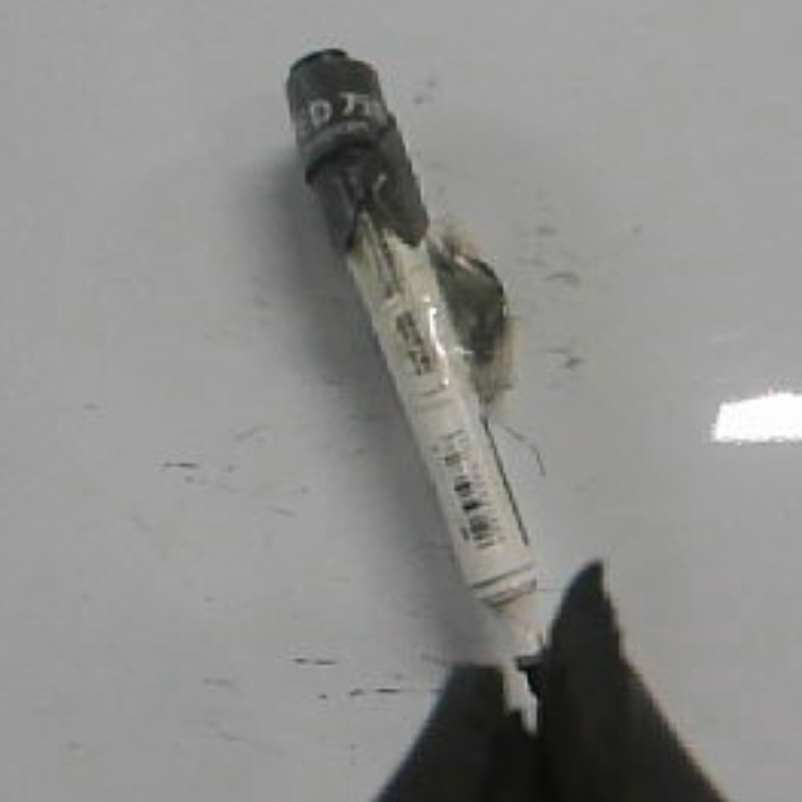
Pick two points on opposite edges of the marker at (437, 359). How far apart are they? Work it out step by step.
Physical size ≈ 12.3 cm
Endpoints: (316, 52), (536, 611)
Apparent size = sqrt((536 - 316)^2 + (611 - 52)^2) = 601 px
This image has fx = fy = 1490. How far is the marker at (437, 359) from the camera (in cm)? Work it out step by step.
Distance = focal length * physical size / apparent size = 1490 * 12.3 / 601 = 30.5 cm
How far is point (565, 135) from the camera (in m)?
0.33
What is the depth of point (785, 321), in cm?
32.3
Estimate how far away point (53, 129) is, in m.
0.33
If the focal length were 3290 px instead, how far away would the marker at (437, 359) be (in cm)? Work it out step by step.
Distance = focal length * physical size / apparent size = 3290 * 12.3 / 601 = 67.3 cm
